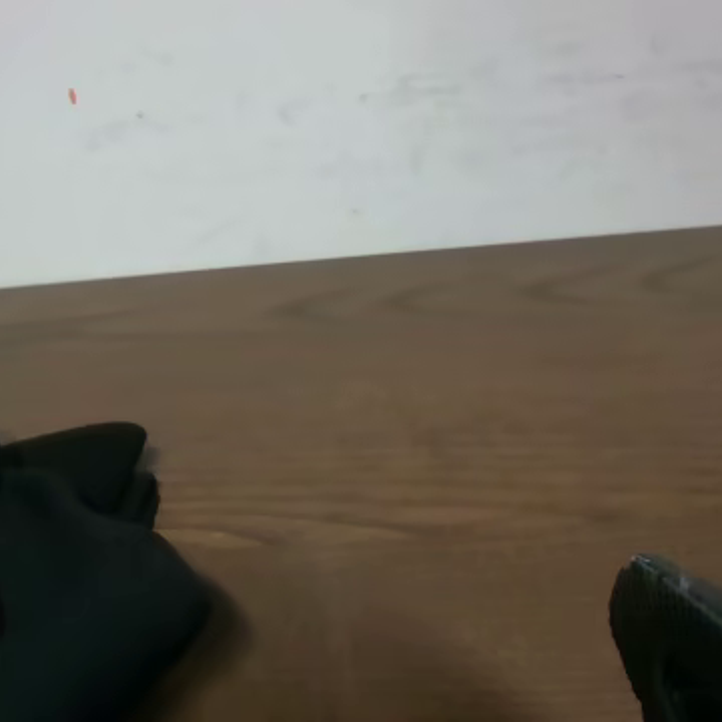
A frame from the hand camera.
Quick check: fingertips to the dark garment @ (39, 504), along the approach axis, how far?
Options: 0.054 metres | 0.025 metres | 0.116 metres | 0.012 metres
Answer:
0.116 metres
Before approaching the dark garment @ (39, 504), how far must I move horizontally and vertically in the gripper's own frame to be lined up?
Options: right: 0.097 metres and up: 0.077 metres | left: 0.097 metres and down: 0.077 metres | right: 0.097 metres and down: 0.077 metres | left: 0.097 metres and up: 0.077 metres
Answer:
left: 0.097 metres and down: 0.077 metres
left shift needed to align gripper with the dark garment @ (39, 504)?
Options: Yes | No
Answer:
Yes
